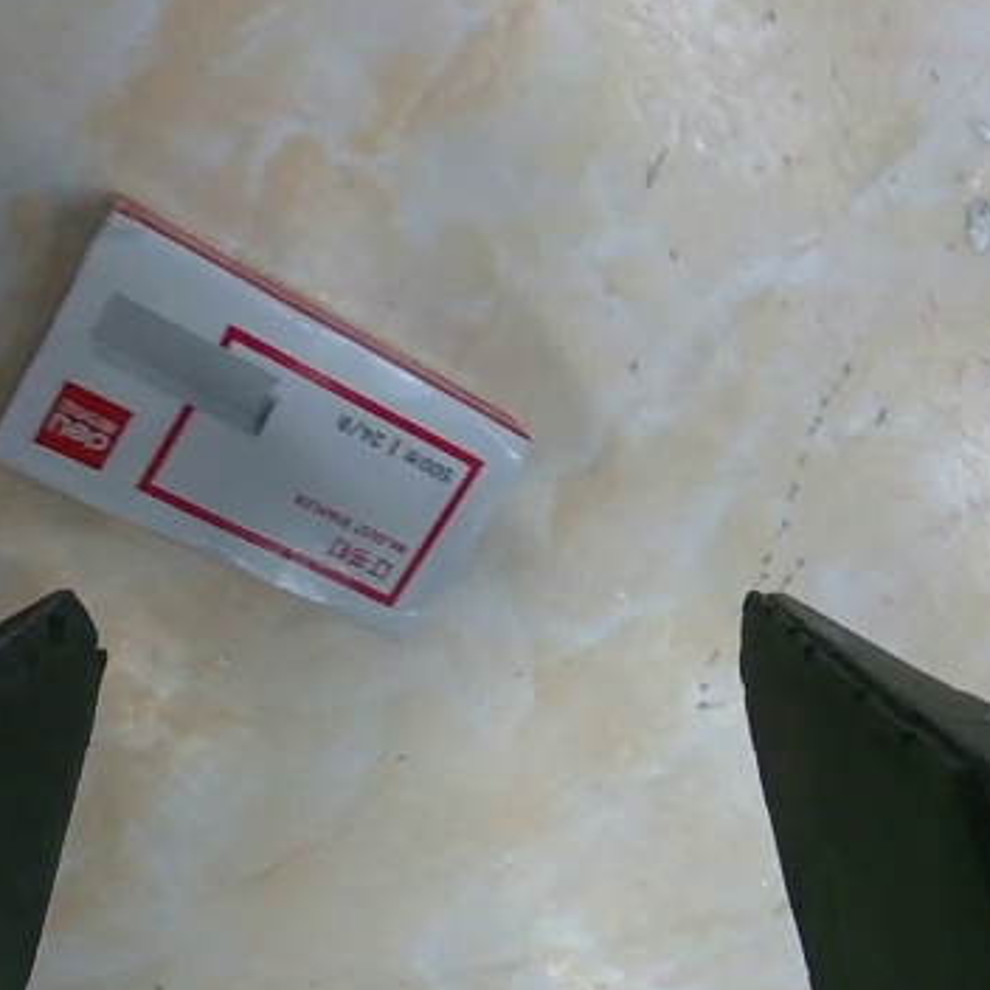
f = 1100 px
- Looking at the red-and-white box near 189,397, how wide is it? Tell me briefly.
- It's about 0.041 meters across.
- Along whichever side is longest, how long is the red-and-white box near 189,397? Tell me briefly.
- Probably 0.072 meters.
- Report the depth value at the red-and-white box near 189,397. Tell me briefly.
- The camera is 0.162 meters from the red-and-white box near 189,397.
